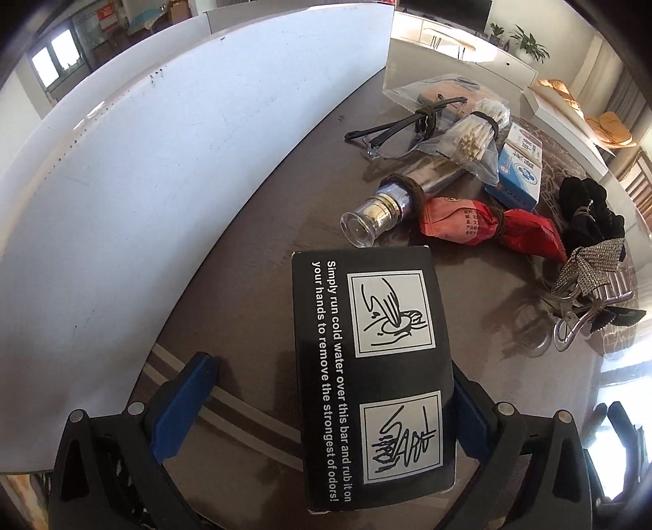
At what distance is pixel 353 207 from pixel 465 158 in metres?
0.10

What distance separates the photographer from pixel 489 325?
0.434ft

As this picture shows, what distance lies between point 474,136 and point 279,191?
0.519 feet

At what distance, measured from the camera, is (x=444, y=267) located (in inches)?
5.76

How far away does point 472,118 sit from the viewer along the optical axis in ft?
0.51

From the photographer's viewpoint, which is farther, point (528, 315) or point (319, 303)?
point (528, 315)

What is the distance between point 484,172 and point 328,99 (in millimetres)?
146

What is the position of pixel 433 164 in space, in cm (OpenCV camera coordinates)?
(8.8, -9.0, 16.2)

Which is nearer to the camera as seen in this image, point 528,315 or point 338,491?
point 338,491

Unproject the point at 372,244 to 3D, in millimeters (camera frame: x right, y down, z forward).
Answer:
(32, -23, 146)

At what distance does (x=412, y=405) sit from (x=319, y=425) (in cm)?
3.3

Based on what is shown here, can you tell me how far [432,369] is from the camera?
8.0cm

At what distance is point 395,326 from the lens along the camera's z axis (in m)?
0.09

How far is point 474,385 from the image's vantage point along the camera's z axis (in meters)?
0.08

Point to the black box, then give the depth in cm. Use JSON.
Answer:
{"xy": [373, 366], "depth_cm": 8.1}

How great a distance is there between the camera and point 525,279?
14.2 centimetres

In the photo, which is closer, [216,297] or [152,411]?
[152,411]

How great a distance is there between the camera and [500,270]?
0.14m
